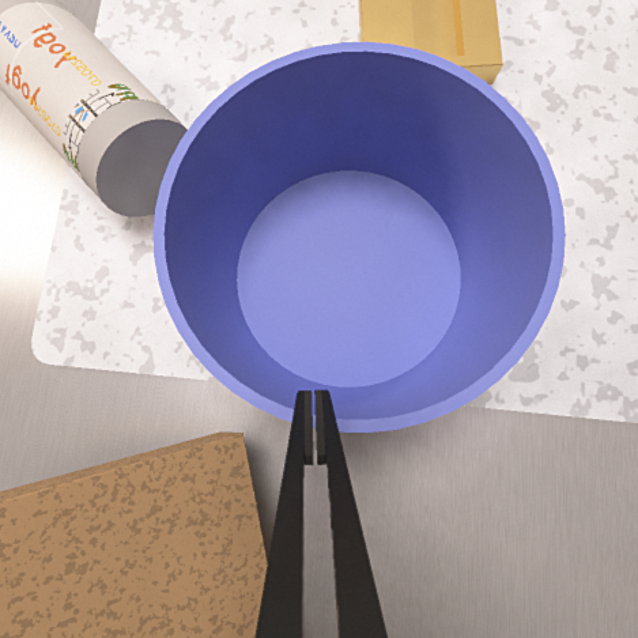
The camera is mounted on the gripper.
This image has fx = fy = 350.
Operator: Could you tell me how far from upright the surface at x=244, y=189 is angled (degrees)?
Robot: roughly 11 deg
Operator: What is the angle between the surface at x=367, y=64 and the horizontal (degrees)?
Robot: roughly 90 deg
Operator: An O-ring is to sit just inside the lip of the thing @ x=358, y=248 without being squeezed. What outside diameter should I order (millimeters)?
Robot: roughly 147 mm
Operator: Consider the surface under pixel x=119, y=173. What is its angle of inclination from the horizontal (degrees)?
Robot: roughly 90 deg
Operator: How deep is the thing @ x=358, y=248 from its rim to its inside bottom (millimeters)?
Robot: roughly 70 mm
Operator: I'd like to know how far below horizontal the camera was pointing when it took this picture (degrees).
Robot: roughly 80 deg
